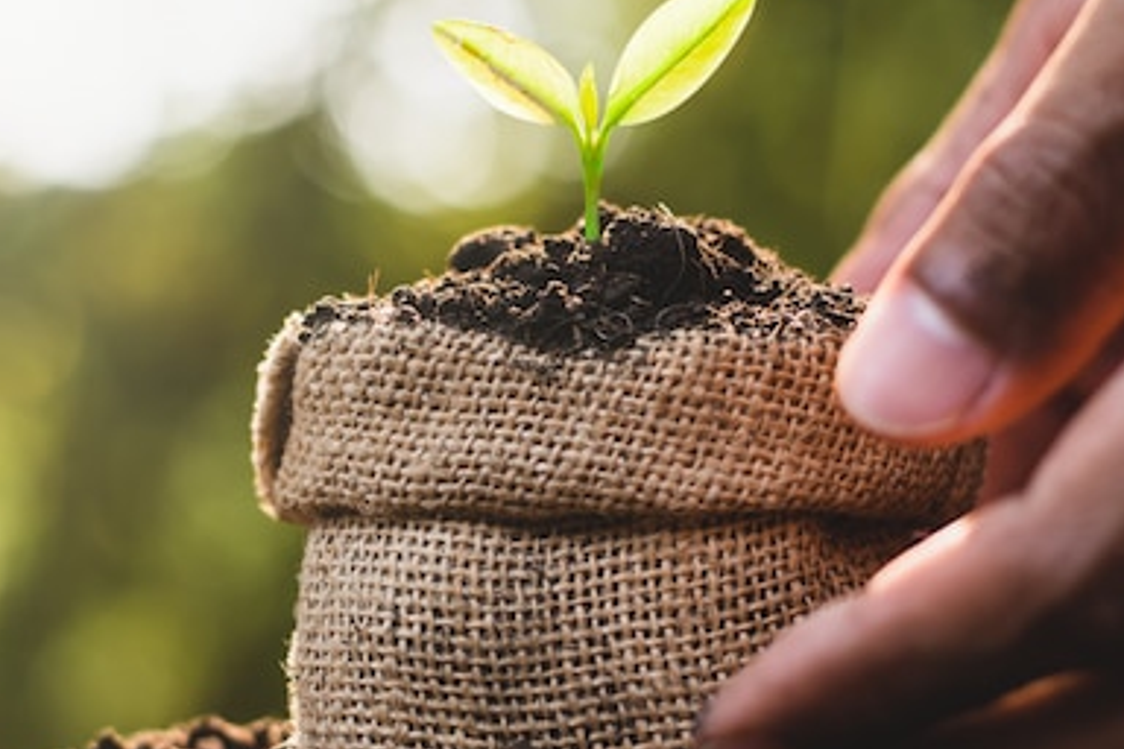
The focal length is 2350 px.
Please tell me the depth of the burlap sack as seen from the camera. [meters]
Relative to the camera, the burlap sack sits at a depth of 0.311 m.

Could you estimate how far the green seedling is from the camera? [meters]
As far as I can tell, the green seedling is 0.330 m from the camera.

Would you say the point at x=993, y=188 is behind the point at x=674, y=270, depth-wise, from the camera's view? Yes or no?
no

What distance is the point at x=742, y=583 from the camera at? [meters]
The z-distance from the camera to the point at x=742, y=583 is 0.309 m.

depth from camera for the point at x=709, y=411
[meters]
The range from the camera to the point at x=709, y=411 is 0.306 m.

I need the actual distance from the burlap sack at x=542, y=569 to the green seedling at x=633, y=80, not the on-screen one. [meters]
Measured point to point, the burlap sack at x=542, y=569 and the green seedling at x=633, y=80 are 0.071 m apart.

Roughly how far is the point at x=742, y=583 from the point at x=993, y=188 in the actual scene? [meters]
Measured in 3D, the distance from the point at x=742, y=583 to the point at x=993, y=188 is 0.065 m.

